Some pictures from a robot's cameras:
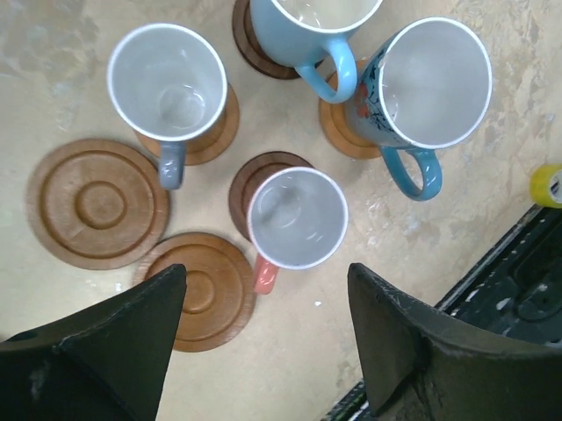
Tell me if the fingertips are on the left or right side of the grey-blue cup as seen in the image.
right
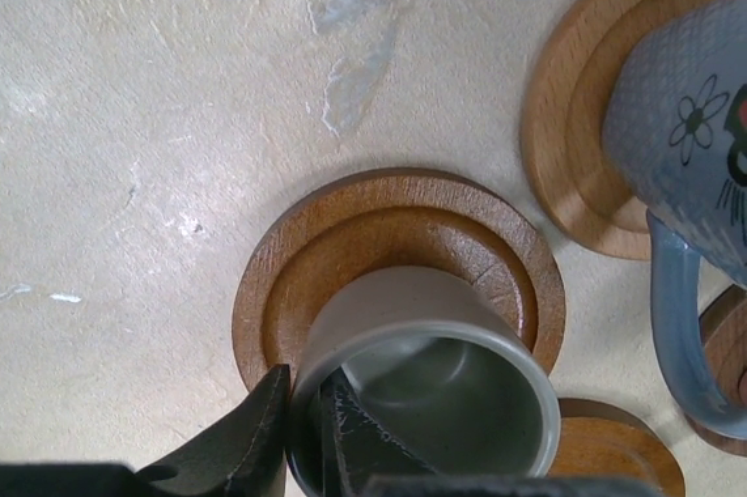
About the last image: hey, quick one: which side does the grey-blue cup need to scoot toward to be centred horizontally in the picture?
left
